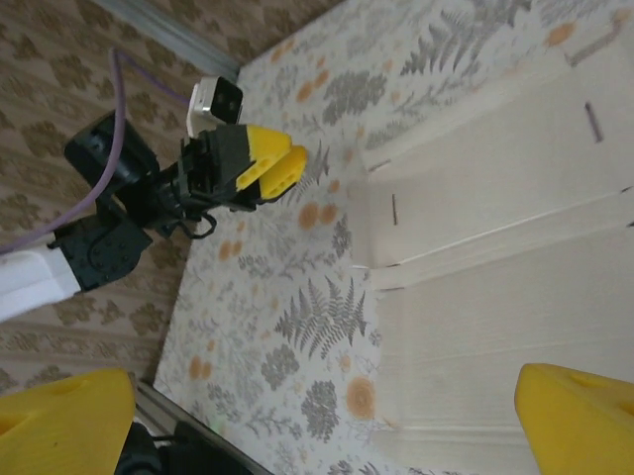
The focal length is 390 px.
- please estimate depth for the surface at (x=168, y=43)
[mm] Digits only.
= 844
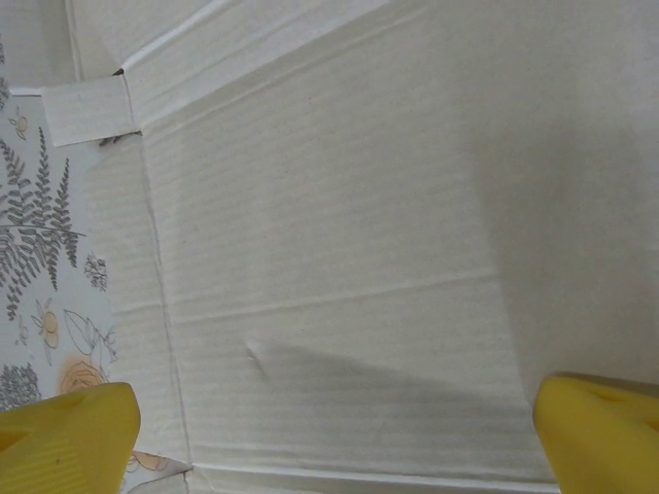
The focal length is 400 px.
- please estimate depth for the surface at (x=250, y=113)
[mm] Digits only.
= 131
